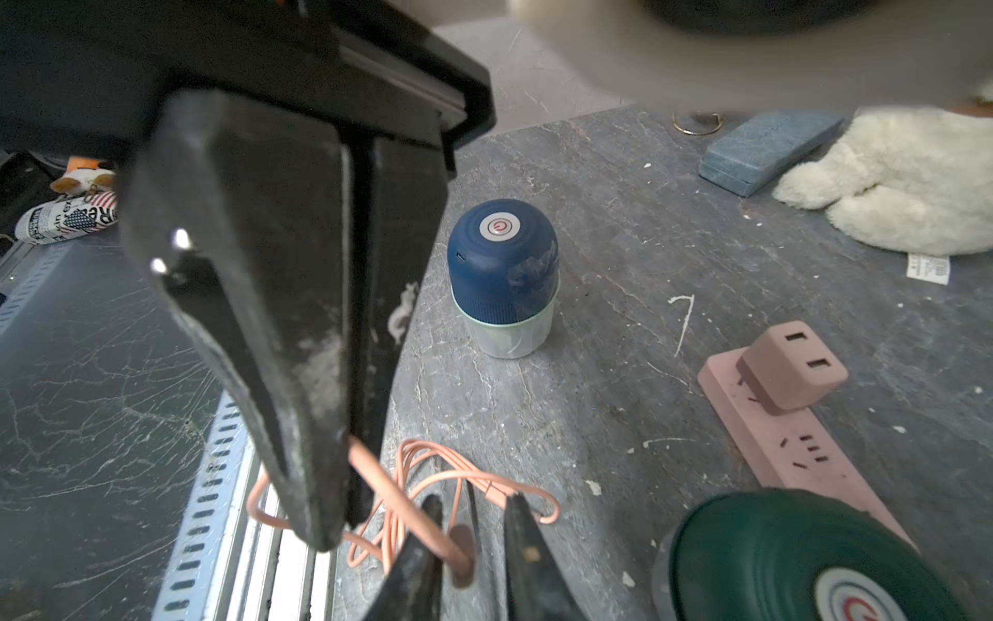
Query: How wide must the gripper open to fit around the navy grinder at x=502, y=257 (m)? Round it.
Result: 0.08 metres
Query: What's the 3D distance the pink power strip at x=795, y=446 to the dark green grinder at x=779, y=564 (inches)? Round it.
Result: 5 inches
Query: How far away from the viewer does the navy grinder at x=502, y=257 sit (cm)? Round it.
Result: 24 centimetres
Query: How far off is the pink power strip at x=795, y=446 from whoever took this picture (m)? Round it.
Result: 0.22 metres
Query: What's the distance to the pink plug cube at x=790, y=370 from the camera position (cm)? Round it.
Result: 21 centimetres
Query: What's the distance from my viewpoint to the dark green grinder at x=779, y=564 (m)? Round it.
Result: 0.13 metres
